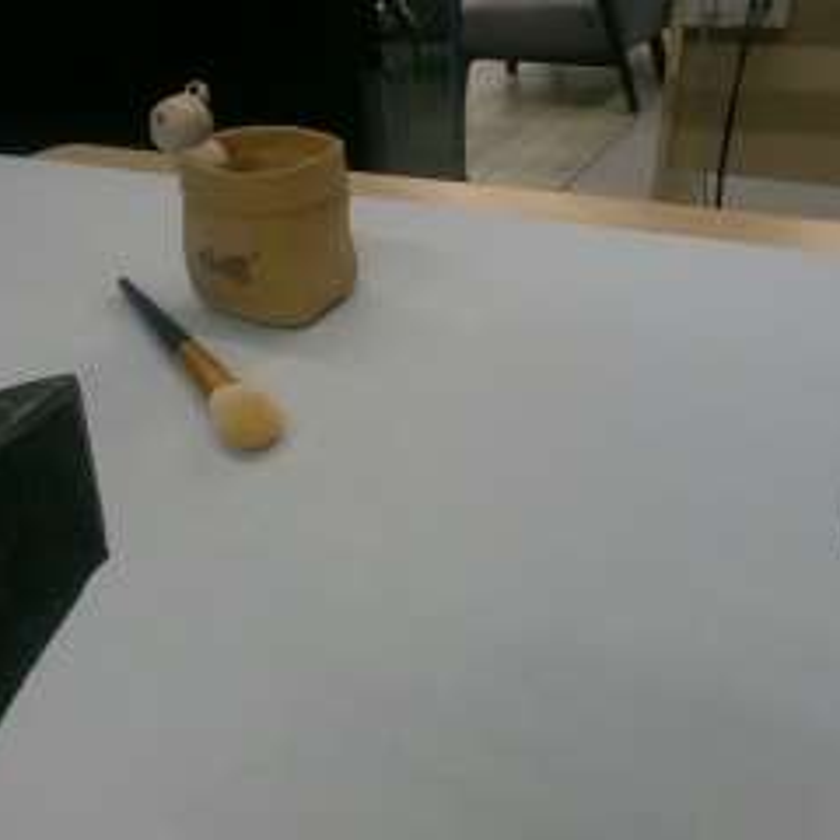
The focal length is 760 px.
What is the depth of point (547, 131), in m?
3.09
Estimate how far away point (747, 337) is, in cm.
33.0
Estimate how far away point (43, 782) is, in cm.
18.7
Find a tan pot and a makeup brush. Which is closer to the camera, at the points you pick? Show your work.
Tan pot: at (267, 204), depth: about 33.1 cm
Makeup brush: at (239, 411), depth: about 28.8 cm
Comparison: 28.8 < 33.1
Answer: makeup brush
